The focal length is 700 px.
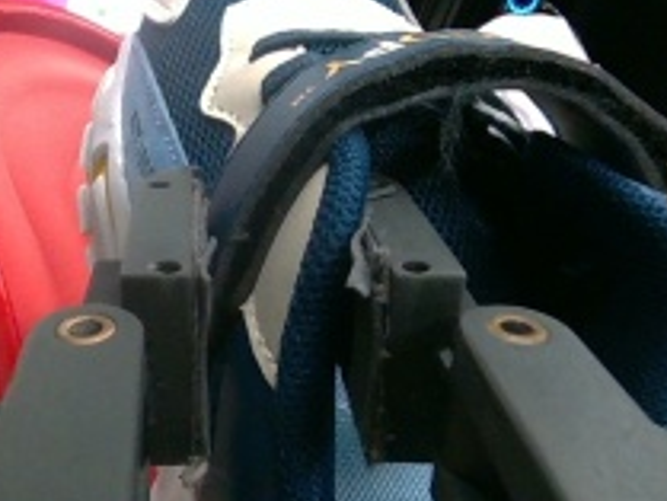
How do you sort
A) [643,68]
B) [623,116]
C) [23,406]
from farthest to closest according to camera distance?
[643,68] > [623,116] > [23,406]

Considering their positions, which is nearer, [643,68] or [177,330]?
[177,330]

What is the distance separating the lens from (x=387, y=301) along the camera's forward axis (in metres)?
0.085

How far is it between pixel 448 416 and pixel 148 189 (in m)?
0.055

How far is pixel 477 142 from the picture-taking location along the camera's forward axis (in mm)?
142

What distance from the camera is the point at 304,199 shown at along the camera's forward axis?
98 millimetres

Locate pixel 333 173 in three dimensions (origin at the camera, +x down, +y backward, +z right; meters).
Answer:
(-0.011, -0.098, 0.000)

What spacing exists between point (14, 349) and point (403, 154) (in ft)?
0.415

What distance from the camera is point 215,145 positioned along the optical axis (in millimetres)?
145

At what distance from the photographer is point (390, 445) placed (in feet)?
0.295

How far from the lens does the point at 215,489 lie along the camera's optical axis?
3.96 inches

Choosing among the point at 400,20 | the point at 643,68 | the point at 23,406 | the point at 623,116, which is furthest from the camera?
the point at 643,68

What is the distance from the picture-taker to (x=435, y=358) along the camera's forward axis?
0.087 m

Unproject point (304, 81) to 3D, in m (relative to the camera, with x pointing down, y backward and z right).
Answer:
(-0.025, -0.101, -0.004)

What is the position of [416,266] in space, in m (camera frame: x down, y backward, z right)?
(0.002, -0.087, 0.010)

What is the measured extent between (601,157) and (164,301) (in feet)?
0.265

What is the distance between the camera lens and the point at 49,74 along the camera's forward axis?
0.842 feet

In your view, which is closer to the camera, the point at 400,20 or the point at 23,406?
the point at 23,406

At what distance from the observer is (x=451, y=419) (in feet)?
0.271

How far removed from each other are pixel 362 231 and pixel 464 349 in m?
0.026

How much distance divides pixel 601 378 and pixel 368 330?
2.7 cm
